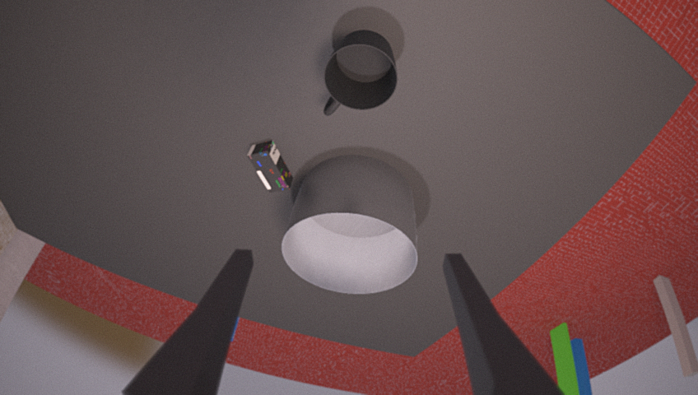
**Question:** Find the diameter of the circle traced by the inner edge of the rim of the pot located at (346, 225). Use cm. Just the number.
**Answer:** 21

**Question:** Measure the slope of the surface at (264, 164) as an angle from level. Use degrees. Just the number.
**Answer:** 0

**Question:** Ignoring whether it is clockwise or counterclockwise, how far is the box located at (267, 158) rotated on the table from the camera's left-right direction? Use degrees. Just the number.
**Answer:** 71

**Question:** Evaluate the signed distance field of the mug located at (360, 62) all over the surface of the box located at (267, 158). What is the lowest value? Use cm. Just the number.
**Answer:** 13

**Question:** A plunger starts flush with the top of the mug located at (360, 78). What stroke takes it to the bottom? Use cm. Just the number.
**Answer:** 6

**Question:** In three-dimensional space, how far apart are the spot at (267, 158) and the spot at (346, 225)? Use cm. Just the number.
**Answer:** 21

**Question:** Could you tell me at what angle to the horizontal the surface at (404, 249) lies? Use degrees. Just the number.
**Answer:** 88

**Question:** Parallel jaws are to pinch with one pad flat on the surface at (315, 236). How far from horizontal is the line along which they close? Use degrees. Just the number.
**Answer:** 3

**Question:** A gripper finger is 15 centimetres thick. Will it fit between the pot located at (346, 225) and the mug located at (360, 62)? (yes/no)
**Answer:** no

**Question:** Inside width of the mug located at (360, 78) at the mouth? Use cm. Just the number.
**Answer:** 8

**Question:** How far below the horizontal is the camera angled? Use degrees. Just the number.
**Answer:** 45

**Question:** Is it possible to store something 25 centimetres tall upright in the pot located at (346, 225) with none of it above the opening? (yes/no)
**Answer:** no

